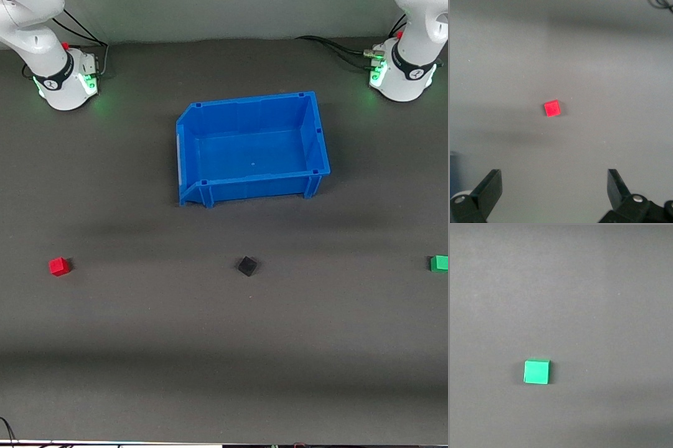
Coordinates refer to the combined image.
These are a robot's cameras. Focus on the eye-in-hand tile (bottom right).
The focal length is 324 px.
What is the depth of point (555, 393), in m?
0.550
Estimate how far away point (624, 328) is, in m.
0.534
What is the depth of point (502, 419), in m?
0.557
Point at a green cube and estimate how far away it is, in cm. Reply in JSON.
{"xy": [536, 371], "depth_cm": 53.3}
